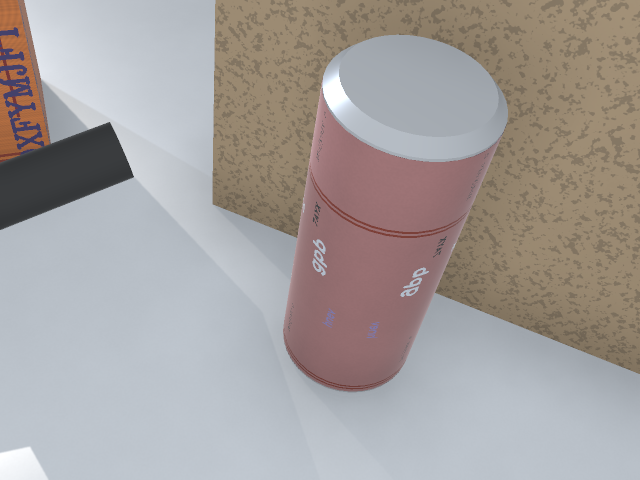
Order the spot at <309, 138> and the can located at <385, 202> by distance to the camera: which is closest?
(A) the spot at <309, 138>
(B) the can located at <385, 202>
Answer: (B)
What's the range from the camera to the spot at <42, 239>?
(A) 0.05 metres
(B) 0.16 metres
(C) 0.09 metres
(D) 0.31 metres
Answer: (D)
If I'm looking through this camera, how far away is the spot at <313, 335>?
(A) 0.26 metres
(B) 0.16 metres
Answer: (A)
